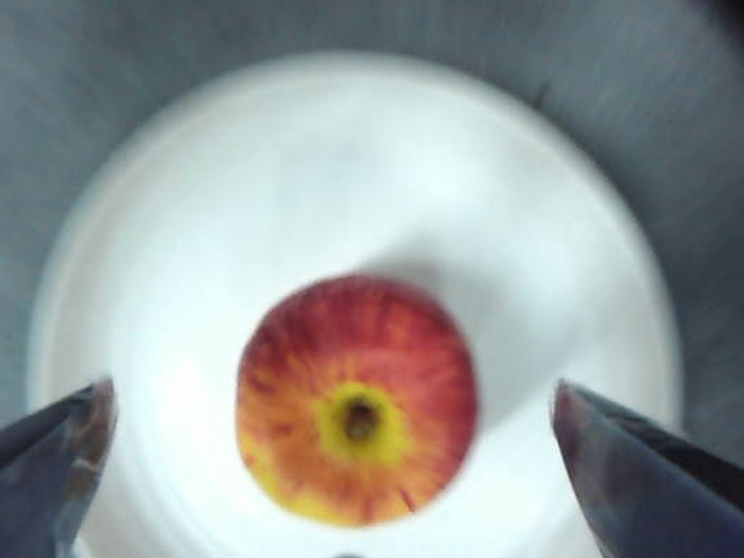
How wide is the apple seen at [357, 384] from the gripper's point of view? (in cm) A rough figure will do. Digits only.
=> 6
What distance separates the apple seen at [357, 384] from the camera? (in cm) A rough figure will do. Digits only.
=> 15
